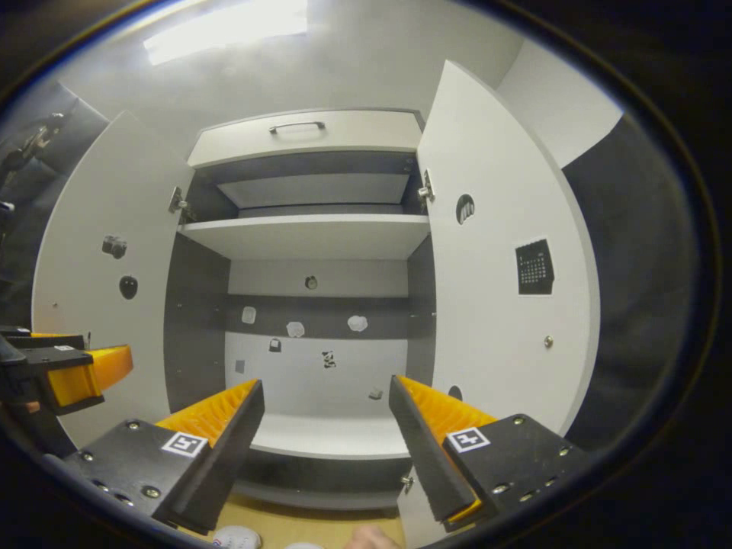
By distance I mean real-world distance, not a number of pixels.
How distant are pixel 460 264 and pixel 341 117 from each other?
1.324ft

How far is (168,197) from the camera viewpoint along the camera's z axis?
291mm

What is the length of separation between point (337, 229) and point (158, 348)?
37.9cm

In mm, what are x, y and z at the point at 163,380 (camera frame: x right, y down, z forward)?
(-327, 203, 266)

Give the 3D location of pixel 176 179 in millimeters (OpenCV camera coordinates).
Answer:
(-322, -198, 304)

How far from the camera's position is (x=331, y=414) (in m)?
0.506

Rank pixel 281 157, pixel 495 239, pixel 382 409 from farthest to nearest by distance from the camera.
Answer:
pixel 382 409
pixel 281 157
pixel 495 239

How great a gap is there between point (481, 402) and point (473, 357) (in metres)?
0.060

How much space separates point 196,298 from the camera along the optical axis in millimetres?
411

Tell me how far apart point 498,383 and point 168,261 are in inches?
19.41

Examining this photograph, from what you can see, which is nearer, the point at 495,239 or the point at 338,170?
the point at 495,239

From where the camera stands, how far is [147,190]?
239 mm

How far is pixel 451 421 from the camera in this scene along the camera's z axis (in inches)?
3.47

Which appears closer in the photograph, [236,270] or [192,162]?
[192,162]

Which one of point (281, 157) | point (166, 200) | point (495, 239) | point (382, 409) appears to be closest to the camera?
point (495, 239)

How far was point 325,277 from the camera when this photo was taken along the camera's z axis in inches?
23.44

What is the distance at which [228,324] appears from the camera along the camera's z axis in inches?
21.29

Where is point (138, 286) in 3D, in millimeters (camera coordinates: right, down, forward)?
(-322, 17, 238)

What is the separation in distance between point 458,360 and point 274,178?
0.504 m

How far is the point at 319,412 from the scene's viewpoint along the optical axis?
504 millimetres

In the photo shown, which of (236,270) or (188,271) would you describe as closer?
(188,271)

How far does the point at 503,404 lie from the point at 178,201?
0.551m

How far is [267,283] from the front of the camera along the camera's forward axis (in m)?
0.578
